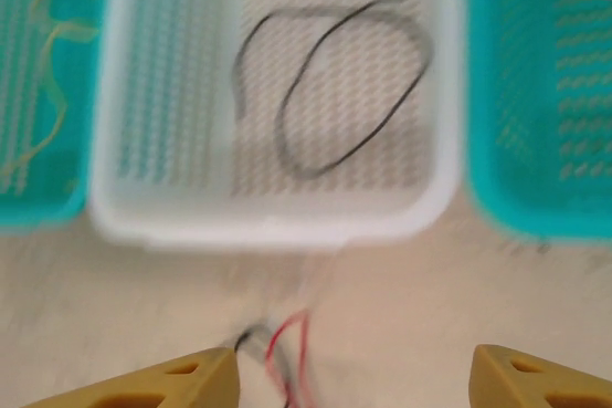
(1) When the white basket @ (188, 177) is dragged toward the photo's centre, which side of it leads, right or left?
Solution: right
(2) Which way does the teal basket @ (588, 139) travel if it's shoved inward, toward the photo's middle, left or right?
Solution: left
(3) If the white basket @ (188, 177) is the target, which direction of camera turn would correct the aim, left or right?
Solution: left
(4) To get the teal basket @ (588, 139) centred in the shot as soon as possible, should the camera turn left or right?
Solution: right
